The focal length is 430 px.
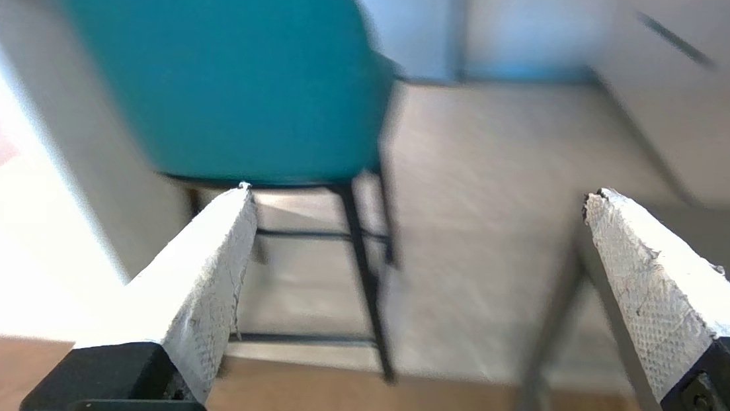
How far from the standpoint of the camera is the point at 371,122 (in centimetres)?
57.8

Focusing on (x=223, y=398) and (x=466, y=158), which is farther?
(x=466, y=158)

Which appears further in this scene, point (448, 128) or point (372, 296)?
point (448, 128)

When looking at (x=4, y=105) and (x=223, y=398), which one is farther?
(x=223, y=398)

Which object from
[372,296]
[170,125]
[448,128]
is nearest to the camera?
[170,125]

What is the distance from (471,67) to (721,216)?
6.357 feet

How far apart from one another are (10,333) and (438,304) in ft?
3.524

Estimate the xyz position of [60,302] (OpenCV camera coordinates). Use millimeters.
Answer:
(-810, 259, 1162)

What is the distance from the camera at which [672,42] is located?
4.770ft

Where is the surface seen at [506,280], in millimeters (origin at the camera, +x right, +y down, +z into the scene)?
(391, 209, 1158)

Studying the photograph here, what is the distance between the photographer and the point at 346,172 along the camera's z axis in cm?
61.6

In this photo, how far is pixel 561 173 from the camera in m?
1.571

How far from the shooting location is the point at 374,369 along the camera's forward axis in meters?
0.964

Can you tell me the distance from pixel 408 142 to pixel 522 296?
879 millimetres

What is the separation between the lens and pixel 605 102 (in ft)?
6.642

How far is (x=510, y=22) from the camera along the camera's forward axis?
210.2 cm

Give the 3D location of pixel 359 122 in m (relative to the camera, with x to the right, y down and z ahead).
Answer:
(-0.006, -0.107, 0.563)

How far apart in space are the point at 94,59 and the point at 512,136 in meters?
1.607

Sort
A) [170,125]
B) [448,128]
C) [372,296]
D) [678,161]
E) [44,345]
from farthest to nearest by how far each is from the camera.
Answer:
[448,128]
[678,161]
[44,345]
[372,296]
[170,125]

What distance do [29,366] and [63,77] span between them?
0.699m

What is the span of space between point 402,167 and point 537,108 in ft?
2.679

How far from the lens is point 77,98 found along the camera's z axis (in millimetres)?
774

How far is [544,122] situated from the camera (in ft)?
6.199
